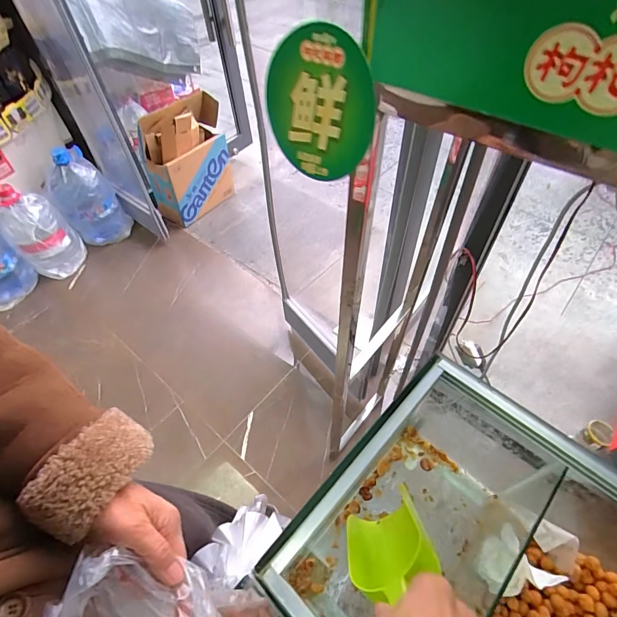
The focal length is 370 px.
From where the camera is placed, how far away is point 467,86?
0.497 meters

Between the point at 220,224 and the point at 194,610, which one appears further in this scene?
the point at 220,224

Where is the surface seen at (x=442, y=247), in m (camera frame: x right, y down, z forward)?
(0.279, -0.128, 0.770)

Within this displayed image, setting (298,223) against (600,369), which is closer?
(600,369)

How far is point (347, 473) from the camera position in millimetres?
366

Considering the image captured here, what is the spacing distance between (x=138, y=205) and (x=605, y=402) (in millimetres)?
1981

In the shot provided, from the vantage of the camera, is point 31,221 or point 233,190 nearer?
point 31,221

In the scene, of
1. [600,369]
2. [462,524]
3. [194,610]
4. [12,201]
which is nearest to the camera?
[194,610]

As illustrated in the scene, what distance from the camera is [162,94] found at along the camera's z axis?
214.4 cm

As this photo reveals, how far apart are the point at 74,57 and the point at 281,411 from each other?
145.4cm

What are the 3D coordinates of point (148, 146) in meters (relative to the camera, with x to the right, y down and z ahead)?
(-0.700, -0.709, 1.615)

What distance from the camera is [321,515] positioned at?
1.141 feet

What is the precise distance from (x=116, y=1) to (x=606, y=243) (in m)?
2.430

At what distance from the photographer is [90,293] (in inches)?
67.74

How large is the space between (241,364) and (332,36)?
142.5 centimetres

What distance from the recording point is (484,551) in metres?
0.497

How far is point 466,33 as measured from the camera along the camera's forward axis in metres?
0.401

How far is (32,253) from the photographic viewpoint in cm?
151.5

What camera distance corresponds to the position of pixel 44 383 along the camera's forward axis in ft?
1.083

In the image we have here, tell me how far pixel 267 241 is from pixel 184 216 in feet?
1.466

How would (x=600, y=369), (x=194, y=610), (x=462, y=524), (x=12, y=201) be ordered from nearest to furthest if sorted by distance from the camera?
(x=194, y=610), (x=462, y=524), (x=600, y=369), (x=12, y=201)

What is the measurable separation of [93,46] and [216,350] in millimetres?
1355

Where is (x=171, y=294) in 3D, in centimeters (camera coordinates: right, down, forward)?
(-61.4, -6.3, 166.2)
